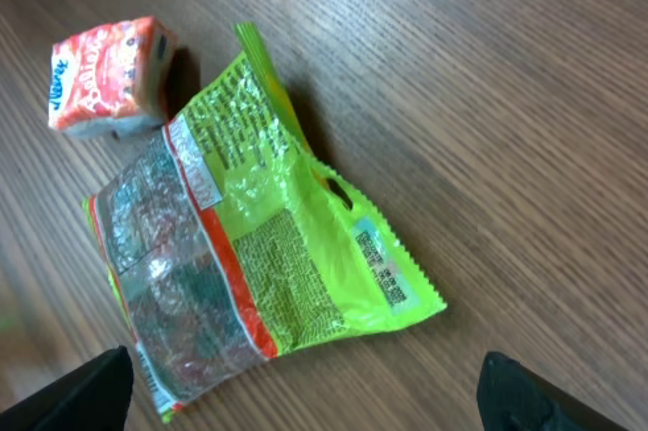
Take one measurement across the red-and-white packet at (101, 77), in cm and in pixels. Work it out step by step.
Actual span: about 6.3 cm
Edges: (52, 77), (165, 77)
Span in pixels = 165 - 52 = 113 px
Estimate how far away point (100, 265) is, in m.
0.271
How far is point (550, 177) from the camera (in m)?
0.170
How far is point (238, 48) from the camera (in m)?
0.227
